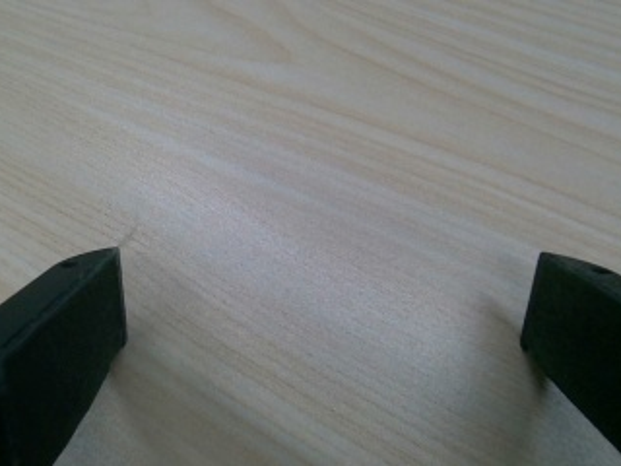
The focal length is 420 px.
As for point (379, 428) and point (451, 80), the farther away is point (451, 80).
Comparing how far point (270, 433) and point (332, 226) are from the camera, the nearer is point (270, 433).
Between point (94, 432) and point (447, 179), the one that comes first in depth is point (94, 432).
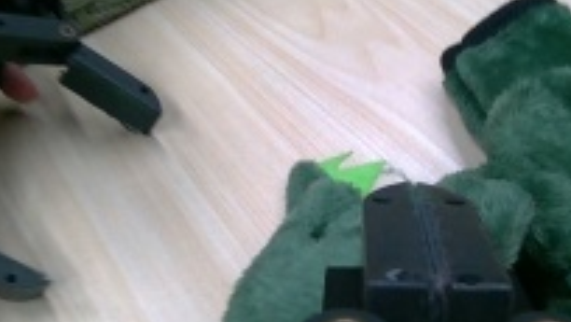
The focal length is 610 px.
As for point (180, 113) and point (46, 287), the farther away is point (180, 113).
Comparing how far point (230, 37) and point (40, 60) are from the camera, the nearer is point (40, 60).
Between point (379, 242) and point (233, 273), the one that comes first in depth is point (379, 242).
